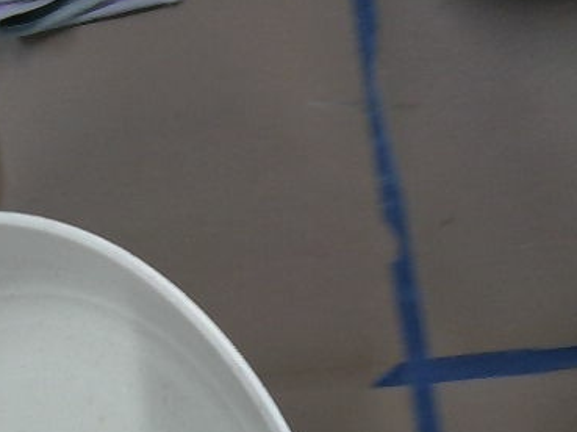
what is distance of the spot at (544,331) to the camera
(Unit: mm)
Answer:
269
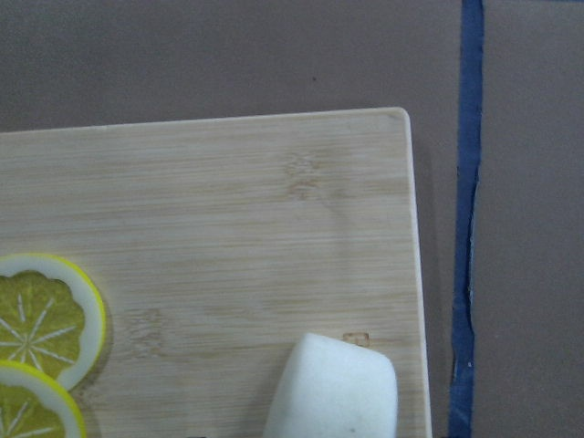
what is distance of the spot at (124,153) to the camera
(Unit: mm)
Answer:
168
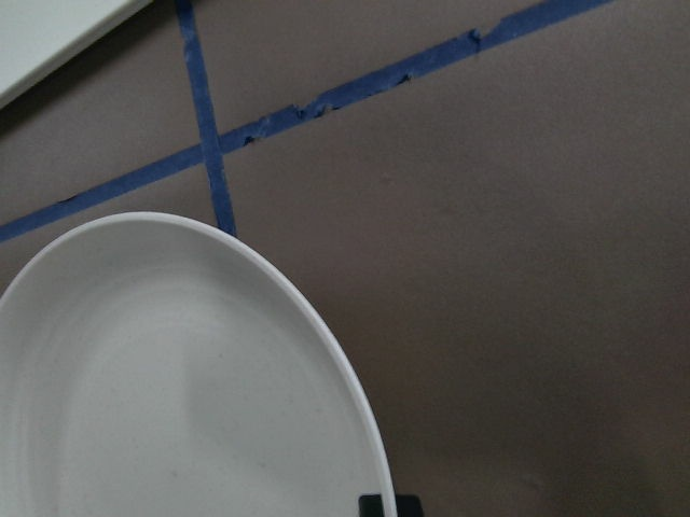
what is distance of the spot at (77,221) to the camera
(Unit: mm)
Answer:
268
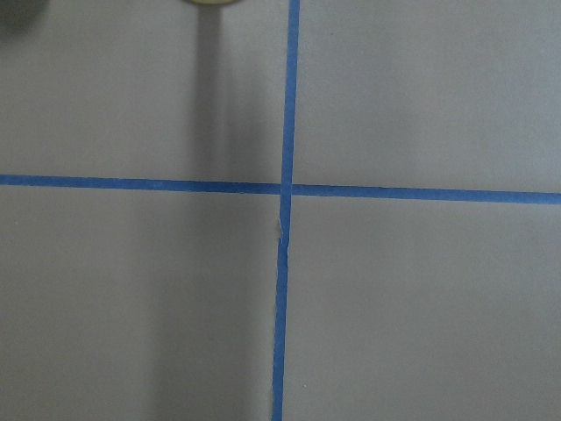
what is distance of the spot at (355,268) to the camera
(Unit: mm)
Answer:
365
